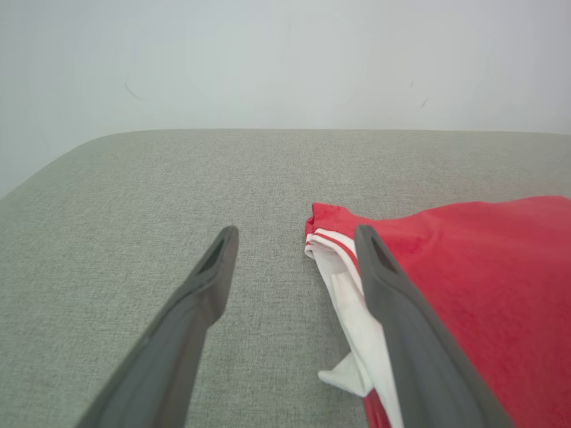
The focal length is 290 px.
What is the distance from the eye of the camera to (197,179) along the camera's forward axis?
0.302m

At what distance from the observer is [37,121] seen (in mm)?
626

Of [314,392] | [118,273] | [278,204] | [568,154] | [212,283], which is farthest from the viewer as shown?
[568,154]

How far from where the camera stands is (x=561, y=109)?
1.850ft

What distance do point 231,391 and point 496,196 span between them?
0.277 metres

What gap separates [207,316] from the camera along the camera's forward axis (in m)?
0.080

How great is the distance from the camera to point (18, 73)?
0.573 metres

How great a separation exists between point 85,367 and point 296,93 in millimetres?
550

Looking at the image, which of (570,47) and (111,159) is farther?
(570,47)

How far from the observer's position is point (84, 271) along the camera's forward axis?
0.209 meters

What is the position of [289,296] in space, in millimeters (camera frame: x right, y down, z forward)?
(3, 54, 185)

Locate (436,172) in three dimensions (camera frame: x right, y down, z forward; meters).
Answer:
(0.160, -0.044, 0.300)

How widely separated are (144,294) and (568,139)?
55.8 centimetres

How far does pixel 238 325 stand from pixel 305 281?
0.052 m

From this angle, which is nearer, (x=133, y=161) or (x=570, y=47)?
(x=133, y=161)

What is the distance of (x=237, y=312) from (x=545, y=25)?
28.09 inches

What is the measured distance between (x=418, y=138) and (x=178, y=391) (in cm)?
41.4

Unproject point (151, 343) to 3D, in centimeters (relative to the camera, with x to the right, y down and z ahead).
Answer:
(-3.0, 2.9, 6.3)

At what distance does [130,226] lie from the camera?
246 mm

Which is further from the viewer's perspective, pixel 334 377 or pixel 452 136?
pixel 452 136

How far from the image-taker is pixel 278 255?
0.691 ft

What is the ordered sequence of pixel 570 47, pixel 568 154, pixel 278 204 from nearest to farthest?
pixel 278 204 → pixel 568 154 → pixel 570 47

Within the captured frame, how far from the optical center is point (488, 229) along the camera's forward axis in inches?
7.11
